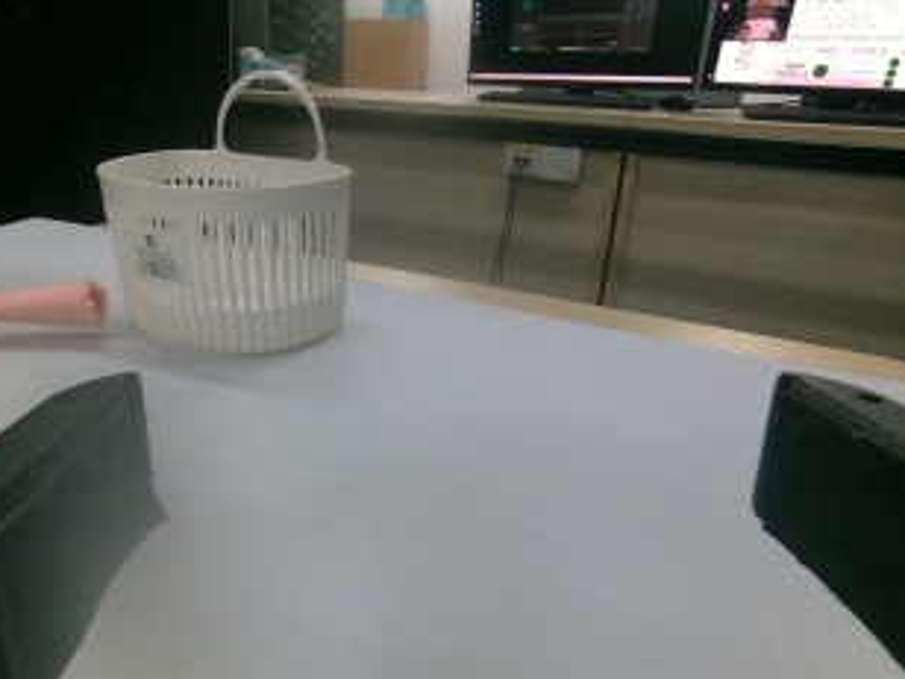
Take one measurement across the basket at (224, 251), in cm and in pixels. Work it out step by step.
Actual span ≈ 14.4 cm
Opposite edges: (109, 234), (347, 181)
Span in pixels = √((347 - 109)² + (234 - 181)²) = 244 px
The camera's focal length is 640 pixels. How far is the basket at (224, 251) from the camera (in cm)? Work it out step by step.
Distance = focal length × actual span / span in pixels = 640 × 14.4 / 244 = 37.8 cm
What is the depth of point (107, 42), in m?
1.331
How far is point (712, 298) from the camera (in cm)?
145.8
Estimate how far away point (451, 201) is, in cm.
160.3
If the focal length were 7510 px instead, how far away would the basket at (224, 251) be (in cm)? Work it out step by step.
Distance = focal length × actual span / span in pixels = 7510 × 14.4 / 244 = 443.2 cm
